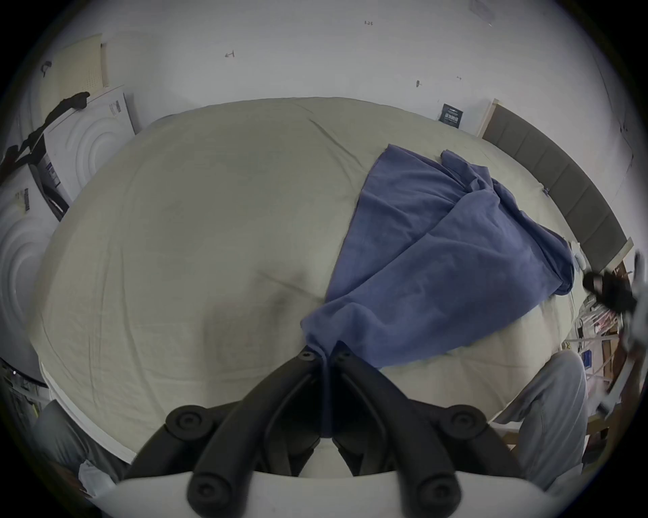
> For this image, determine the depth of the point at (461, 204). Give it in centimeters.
23.6
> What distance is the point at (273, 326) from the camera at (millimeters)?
141
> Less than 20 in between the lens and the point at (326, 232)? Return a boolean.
True
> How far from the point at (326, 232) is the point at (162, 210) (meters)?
0.231
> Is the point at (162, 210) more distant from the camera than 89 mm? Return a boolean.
True
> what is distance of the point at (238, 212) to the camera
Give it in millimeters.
204
